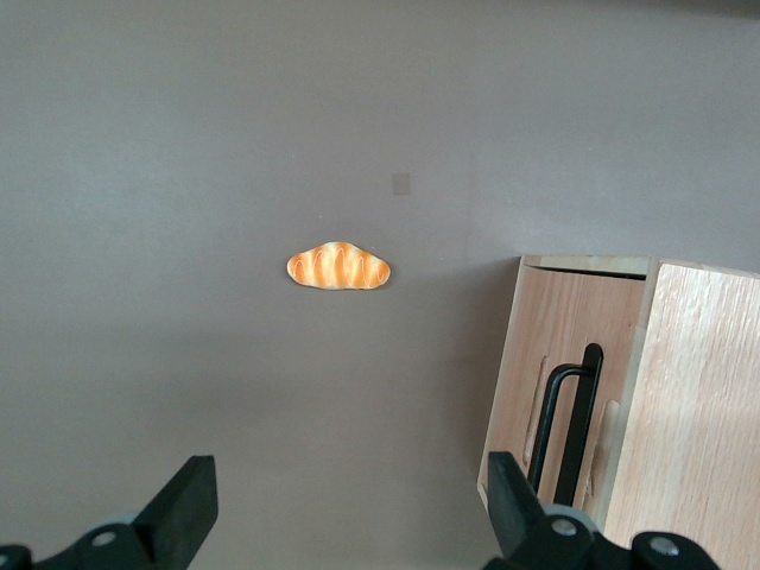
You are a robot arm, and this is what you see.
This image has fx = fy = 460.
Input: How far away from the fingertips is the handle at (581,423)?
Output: About 287 millimeters.
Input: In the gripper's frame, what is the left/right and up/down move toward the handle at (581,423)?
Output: Right: 178 millimeters, then down: 93 millimeters.
